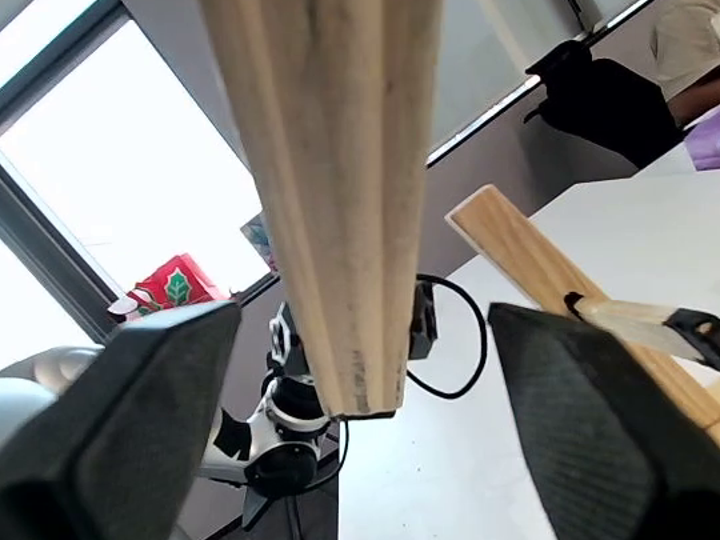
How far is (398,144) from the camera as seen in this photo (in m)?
0.080

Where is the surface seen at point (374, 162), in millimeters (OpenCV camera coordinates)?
(3, -21, 82)

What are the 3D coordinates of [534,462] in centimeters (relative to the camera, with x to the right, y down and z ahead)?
(3.6, 4.0, 8.2)

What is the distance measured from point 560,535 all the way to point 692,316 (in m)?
0.132

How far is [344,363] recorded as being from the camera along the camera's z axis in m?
0.132

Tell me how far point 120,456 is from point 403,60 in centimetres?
7.5

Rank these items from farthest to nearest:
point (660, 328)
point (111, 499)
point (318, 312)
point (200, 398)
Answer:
point (660, 328)
point (318, 312)
point (200, 398)
point (111, 499)

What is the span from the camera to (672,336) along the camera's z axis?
167 mm

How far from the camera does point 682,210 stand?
1.878 ft

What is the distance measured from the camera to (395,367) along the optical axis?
0.450 ft

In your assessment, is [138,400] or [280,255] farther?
[280,255]

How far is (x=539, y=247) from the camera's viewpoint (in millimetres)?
263

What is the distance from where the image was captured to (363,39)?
0.065 meters

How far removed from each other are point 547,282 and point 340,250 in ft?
0.695

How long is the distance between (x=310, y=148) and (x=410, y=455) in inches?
18.61

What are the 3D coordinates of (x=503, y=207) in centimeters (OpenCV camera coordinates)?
(8.9, -3.9, 25.9)

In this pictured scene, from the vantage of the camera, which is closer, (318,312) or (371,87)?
(371,87)

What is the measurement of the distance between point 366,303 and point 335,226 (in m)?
0.028

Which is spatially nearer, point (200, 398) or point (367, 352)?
point (200, 398)

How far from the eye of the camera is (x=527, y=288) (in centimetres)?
26.4

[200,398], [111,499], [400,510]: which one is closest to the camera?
[111,499]

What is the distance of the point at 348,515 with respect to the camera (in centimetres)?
44.7

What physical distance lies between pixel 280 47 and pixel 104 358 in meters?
0.057
